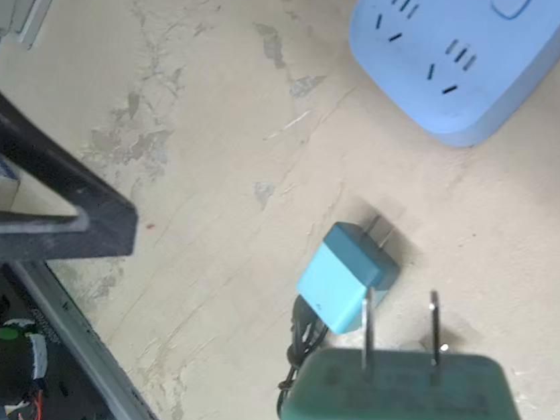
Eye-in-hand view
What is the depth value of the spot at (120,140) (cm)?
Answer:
41.8 centimetres
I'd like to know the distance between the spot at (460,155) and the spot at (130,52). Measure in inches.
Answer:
11.7 inches
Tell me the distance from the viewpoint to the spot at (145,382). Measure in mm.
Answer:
369 millimetres
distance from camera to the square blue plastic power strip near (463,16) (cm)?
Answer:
21.0 centimetres
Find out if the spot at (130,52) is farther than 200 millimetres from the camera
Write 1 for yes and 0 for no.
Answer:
1
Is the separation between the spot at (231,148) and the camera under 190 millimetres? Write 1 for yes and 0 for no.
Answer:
0
